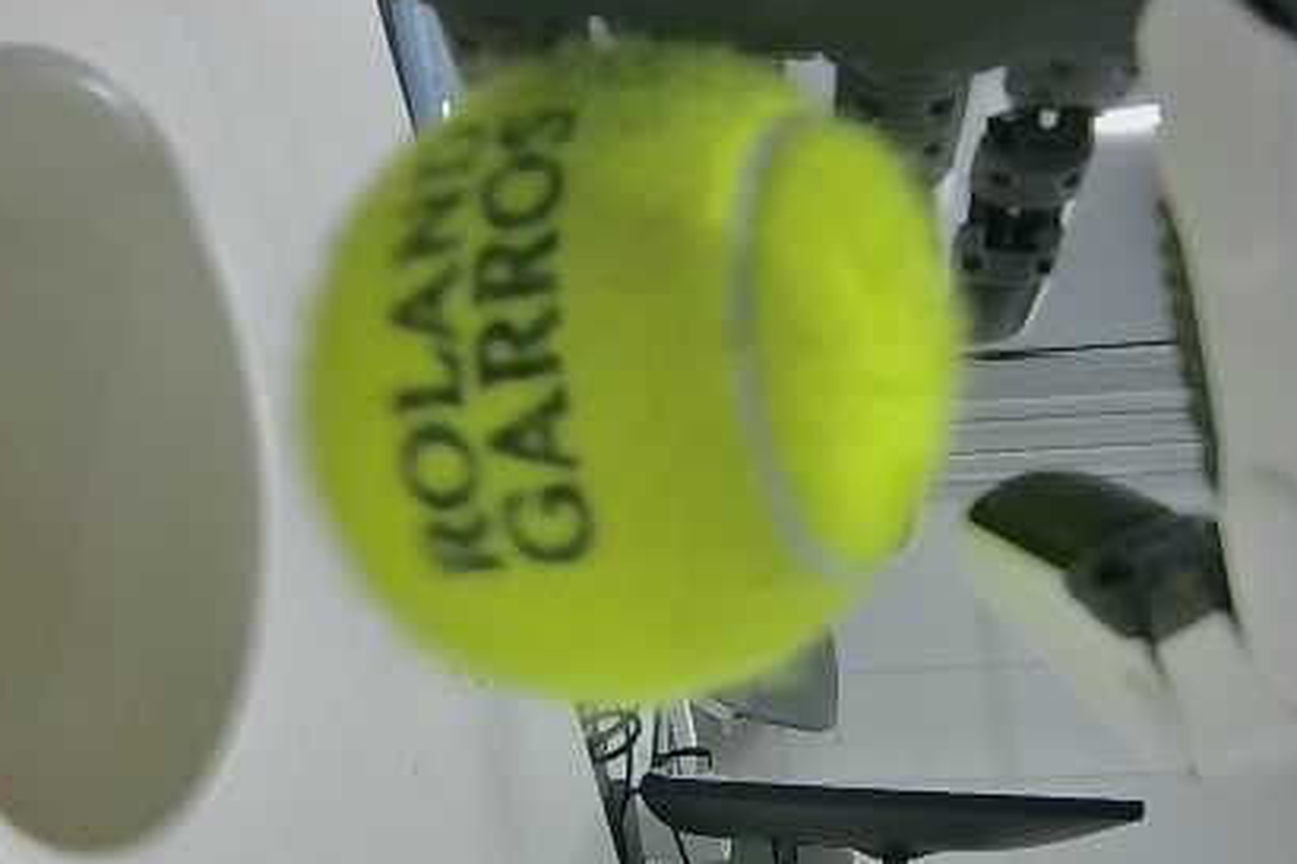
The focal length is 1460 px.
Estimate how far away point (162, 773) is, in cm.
18.8
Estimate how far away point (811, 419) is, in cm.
10.7
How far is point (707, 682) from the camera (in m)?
0.117
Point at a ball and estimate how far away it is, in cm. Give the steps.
Position in the image: (640, 324)
Endpoints: (635, 45), (635, 697)
Span in pixels = 697 − 45 = 652 px
True span ≈ 5.0 cm
Depth = focal length × true span / span in pixels = 1460 × 5.0 / 652 = 11.2 cm
